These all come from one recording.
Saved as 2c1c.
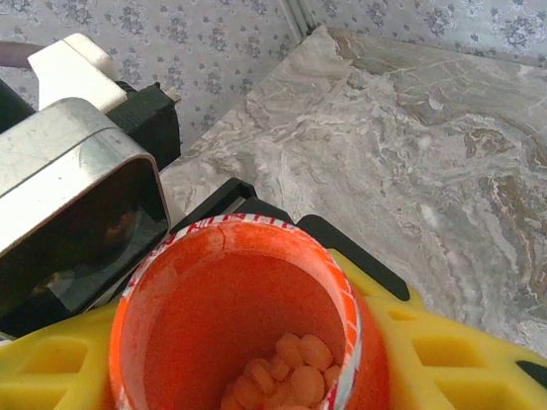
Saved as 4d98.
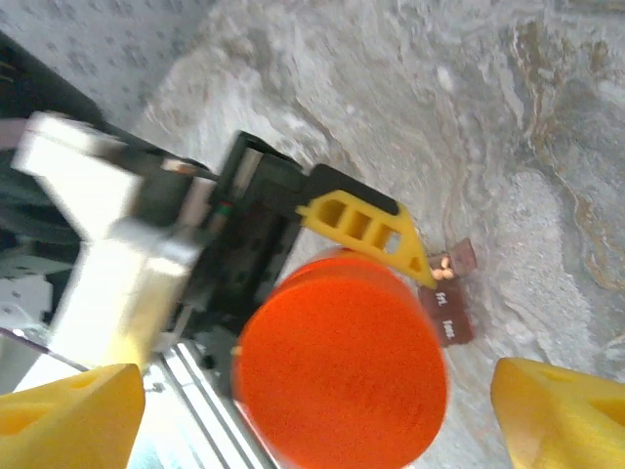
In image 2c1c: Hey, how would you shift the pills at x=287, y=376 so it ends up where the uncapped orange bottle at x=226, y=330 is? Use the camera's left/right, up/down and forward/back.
16mm left; 13mm up; 2mm back
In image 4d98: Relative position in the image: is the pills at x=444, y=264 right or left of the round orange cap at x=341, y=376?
right
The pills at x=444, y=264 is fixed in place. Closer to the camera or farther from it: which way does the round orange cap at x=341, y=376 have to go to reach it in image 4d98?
farther
